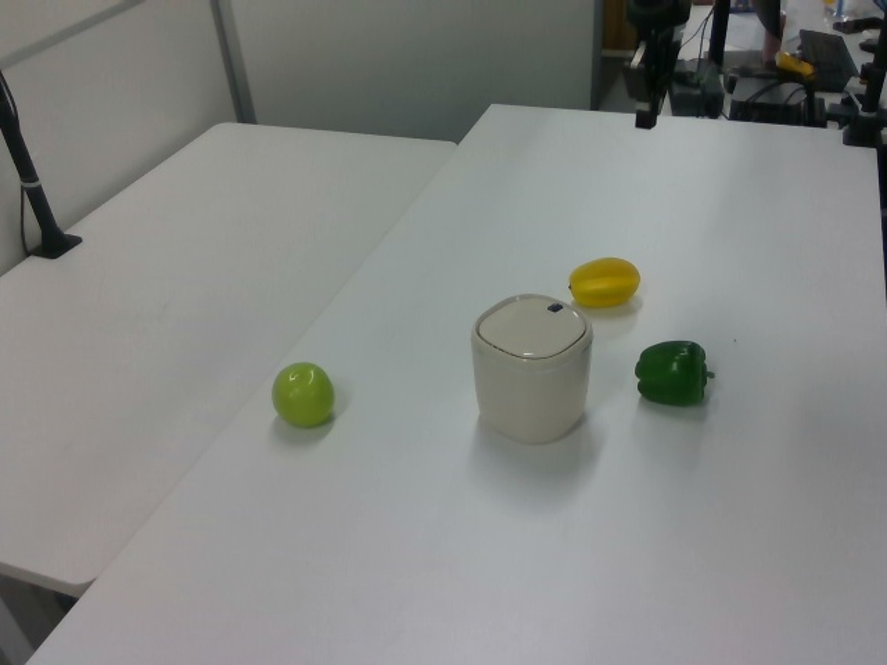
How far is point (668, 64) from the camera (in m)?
1.02
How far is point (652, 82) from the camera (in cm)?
101.0
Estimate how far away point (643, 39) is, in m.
0.97
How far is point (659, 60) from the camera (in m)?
0.99
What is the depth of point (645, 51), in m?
0.97
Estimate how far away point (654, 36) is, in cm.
96.9
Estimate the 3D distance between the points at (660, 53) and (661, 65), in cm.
1.6
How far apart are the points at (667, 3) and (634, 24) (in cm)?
4.4
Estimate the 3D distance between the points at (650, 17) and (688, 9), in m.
0.05
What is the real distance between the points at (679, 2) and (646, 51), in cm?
6.2
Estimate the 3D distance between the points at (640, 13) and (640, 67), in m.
0.06
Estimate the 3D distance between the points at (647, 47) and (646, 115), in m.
0.09
